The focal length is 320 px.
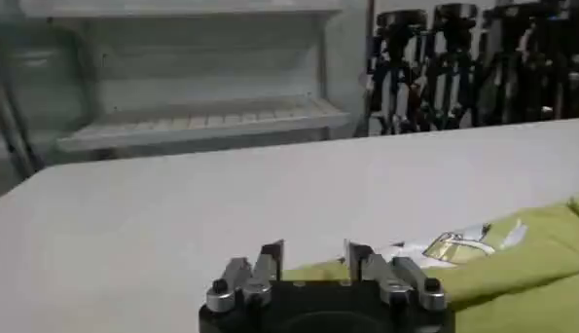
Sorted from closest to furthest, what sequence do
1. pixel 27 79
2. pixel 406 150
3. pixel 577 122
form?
pixel 406 150
pixel 577 122
pixel 27 79

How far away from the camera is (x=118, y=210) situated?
40.1 cm

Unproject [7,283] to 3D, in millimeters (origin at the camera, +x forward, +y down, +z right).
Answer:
(283, 103, -247)

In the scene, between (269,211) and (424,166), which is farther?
(424,166)

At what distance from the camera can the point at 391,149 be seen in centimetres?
56.9

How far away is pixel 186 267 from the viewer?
11.52 inches

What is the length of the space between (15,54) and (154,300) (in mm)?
919

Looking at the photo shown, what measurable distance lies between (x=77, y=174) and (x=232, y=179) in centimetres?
26.6

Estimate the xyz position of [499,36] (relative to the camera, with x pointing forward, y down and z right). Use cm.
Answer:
(134.8, -55.4, 89.7)

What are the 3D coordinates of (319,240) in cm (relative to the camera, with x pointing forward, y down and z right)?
(32.1, 7.5, 3.1)

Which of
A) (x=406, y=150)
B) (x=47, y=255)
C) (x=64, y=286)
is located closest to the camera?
(x=64, y=286)

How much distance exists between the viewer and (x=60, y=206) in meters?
0.420

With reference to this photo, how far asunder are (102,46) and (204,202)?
3.626 feet

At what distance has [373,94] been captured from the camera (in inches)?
52.29

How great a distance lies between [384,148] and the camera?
57.6cm

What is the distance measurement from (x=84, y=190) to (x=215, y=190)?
195 mm

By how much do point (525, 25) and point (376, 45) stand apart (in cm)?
60.4

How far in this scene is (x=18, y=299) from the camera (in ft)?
0.867

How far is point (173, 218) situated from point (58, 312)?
0.144 m

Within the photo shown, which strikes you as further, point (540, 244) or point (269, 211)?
point (269, 211)

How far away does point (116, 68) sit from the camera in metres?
1.242

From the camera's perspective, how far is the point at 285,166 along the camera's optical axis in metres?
0.516

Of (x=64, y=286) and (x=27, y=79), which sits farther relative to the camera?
(x=27, y=79)
